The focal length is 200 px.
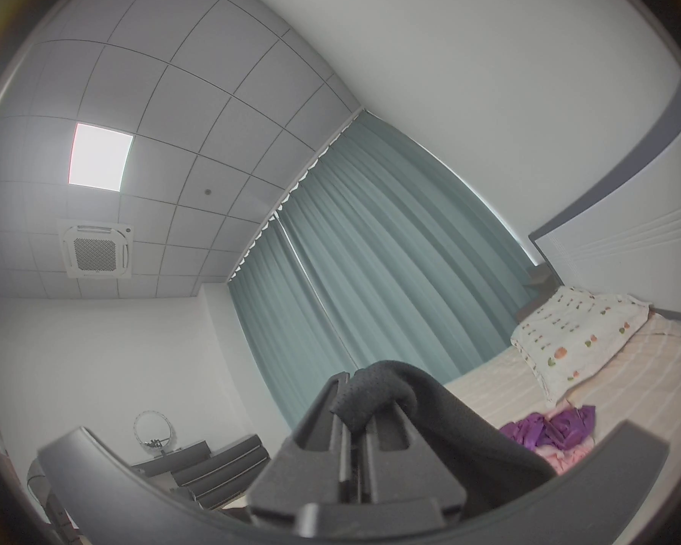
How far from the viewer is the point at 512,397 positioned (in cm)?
50.3

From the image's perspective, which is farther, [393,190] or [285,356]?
[285,356]

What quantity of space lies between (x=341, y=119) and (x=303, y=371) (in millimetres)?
2910

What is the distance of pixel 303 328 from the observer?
2.146 metres

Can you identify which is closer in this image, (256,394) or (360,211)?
(360,211)

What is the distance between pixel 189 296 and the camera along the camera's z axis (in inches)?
113.59

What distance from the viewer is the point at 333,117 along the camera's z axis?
1790 millimetres

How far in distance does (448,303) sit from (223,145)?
7.833 feet

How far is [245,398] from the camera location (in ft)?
7.302

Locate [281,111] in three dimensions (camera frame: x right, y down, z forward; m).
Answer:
(-0.564, -1.511, 1.492)

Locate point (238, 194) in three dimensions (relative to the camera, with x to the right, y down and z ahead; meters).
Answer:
(-1.172, -0.886, 2.028)

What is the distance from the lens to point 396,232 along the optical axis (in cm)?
161.4

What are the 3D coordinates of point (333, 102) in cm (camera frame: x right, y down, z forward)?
(-8.5, -174.8, 164.0)

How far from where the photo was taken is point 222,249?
2559 millimetres

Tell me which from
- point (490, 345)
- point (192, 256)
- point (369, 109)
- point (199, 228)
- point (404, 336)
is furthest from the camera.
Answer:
point (192, 256)

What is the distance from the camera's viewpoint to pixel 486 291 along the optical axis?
121.2cm

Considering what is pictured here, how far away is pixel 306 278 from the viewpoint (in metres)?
2.140

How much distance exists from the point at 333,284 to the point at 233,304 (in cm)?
207.6

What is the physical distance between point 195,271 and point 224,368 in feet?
4.823

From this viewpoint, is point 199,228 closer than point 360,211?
No

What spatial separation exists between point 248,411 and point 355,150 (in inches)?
134.74

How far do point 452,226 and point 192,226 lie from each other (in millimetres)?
2689

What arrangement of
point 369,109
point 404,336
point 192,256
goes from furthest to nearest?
point 192,256 > point 369,109 > point 404,336
